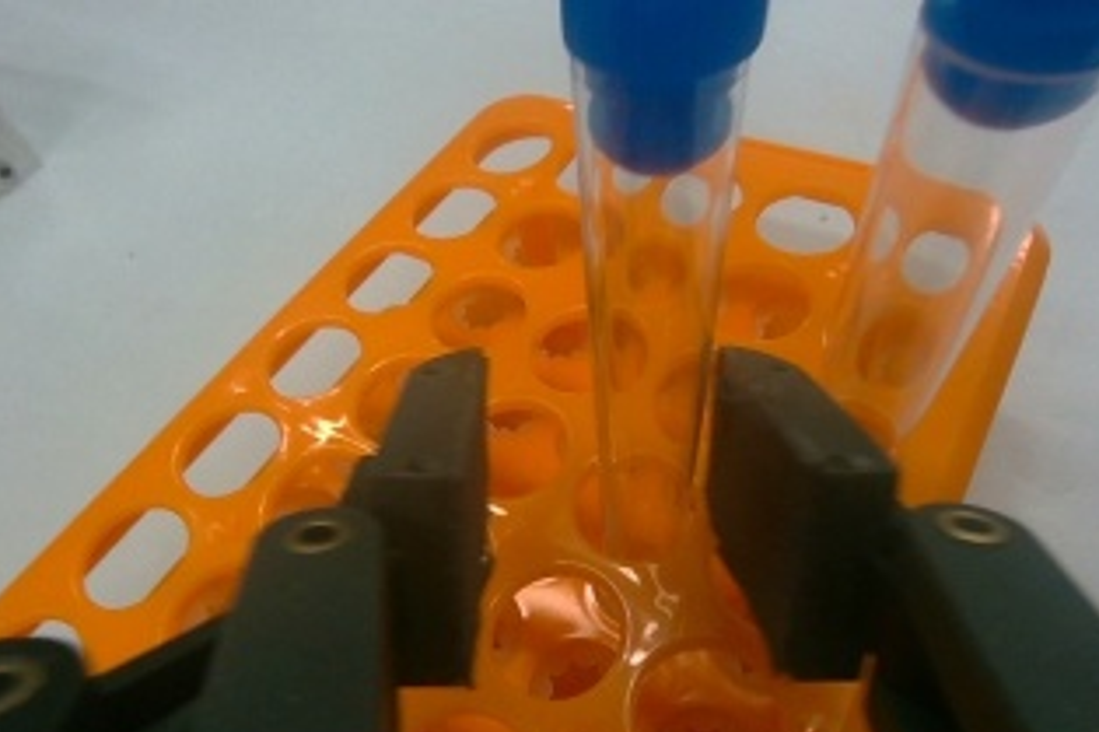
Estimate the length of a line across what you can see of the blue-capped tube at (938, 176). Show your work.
Real size ≈ 1.6 cm
Edge pixels: (883, 145), (1030, 227)
Apparent size = √((1030 - 883)² + (227 - 145)²) = 168 px
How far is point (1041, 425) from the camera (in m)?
0.164
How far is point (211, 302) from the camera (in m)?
0.232
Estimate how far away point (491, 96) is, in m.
0.273
